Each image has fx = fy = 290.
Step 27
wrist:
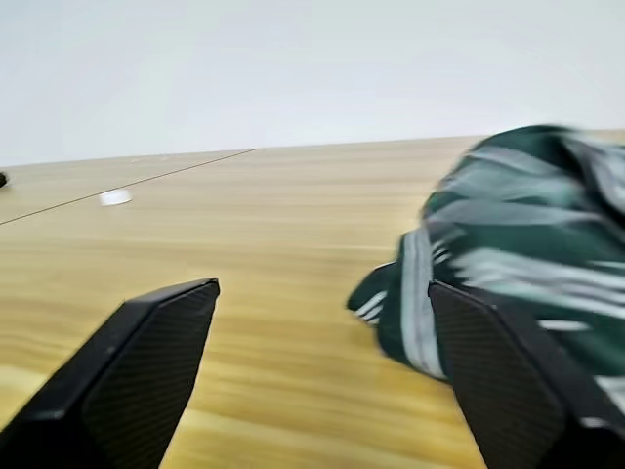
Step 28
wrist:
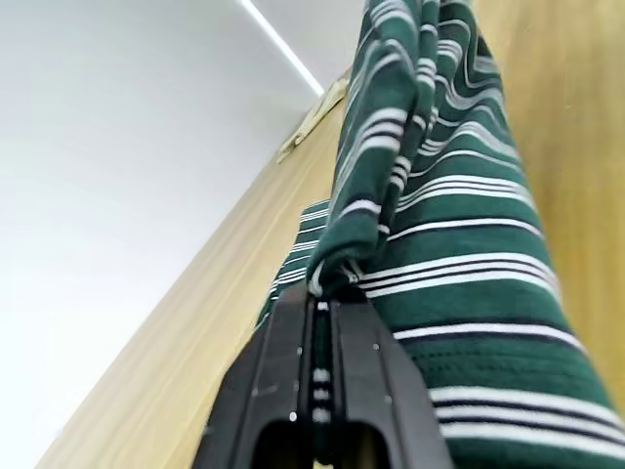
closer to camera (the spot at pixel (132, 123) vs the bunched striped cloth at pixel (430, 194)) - the bunched striped cloth at pixel (430, 194)
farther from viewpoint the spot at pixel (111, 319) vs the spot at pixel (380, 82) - the spot at pixel (111, 319)
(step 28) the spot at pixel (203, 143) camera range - 74.5 cm
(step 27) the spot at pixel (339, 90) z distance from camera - 53.7 cm
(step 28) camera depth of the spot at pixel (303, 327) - 7.3 cm
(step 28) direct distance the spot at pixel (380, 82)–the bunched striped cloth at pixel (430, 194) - 4.2 cm
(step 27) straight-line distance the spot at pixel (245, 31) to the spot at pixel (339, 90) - 18.9 cm
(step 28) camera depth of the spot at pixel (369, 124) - 9.1 cm
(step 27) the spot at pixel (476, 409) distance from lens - 7.2 cm
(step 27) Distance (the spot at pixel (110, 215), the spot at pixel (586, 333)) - 45.0 cm
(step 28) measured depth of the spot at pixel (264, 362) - 6.3 cm
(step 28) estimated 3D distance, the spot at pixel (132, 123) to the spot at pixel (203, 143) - 15.3 cm
